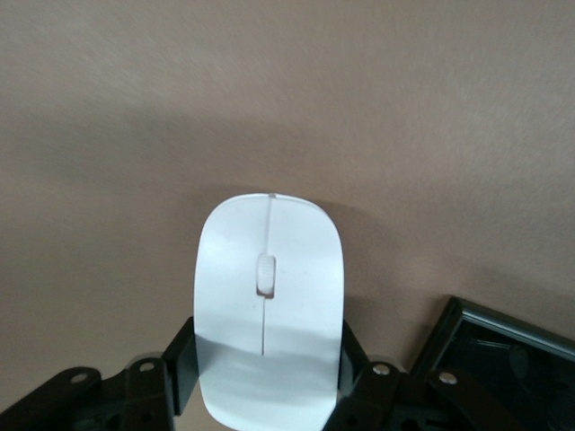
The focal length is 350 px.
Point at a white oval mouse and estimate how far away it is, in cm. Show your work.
Position in the image: (268, 291)
Edge pixels: (194, 312), (342, 312)
Apparent size = 342 - 194 = 148 px
Real size ≈ 5.3 cm
Distance = focal length × real size / apparent size = 350 × 5.3 / 148 = 12.5 cm
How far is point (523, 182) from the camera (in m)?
0.143
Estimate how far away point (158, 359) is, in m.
0.120
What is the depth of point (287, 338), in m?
0.123
